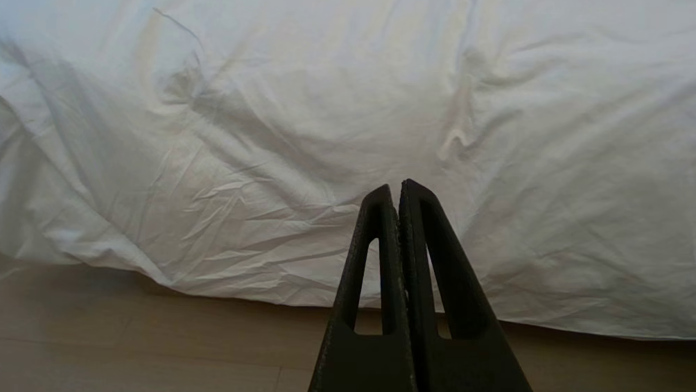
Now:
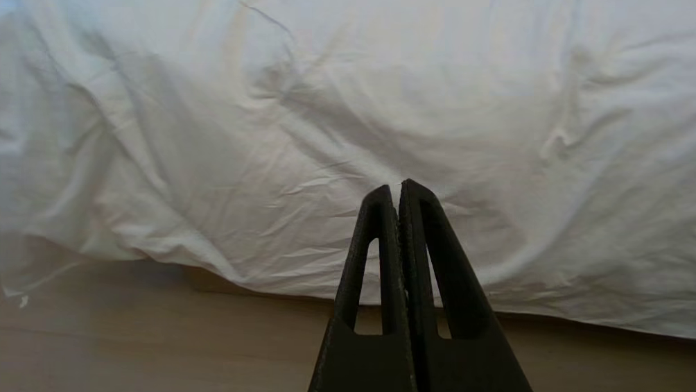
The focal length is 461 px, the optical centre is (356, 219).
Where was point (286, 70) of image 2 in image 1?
[195, 76]
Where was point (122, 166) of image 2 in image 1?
[47, 172]
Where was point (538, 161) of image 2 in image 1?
[437, 162]
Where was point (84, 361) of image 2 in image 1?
[35, 365]
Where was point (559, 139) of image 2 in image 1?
[456, 140]
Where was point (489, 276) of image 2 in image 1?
hidden
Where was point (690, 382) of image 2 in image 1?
[629, 379]
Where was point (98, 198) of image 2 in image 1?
[29, 204]
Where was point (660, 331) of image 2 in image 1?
[577, 328]
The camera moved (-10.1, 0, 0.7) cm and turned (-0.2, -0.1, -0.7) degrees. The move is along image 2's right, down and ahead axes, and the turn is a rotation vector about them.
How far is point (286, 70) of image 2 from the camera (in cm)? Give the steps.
Same point in image 1: (195, 76)
Lens distortion: small
Without the rotation = (195, 76) rotated by (0.2, 0.1, 0.7) degrees = (197, 72)
Disparity in x = 197 - 286 = -89 px
Pixels from centre = 197 - 356 = -159 px
Depth = (focal length * move right - pixels from centre * move ahead) / disparity = (461 * (-10.1) - (-159) * 0.7) / (-89) = (-4656.1 - (-111.3)) / (-89) = -4544.8 / (-89) = 51.1 cm
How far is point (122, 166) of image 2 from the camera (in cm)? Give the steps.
Same point in image 1: (47, 172)
Lens distortion: small
Without the rotation = (47, 172) rotated by (0.2, 0.1, 0.7) degrees = (49, 167)
Disparity in x = 49 - 122 = -73 px
Pixels from centre = 49 - 356 = -307 px
Depth = (focal length * move right - pixels from centre * move ahead) / disparity = (461 * (-10.1) - (-307) * 0.7) / (-73) = (-4656.1 - (-214.9)) / (-73) = -4441.2 / (-73) = 60.8 cm
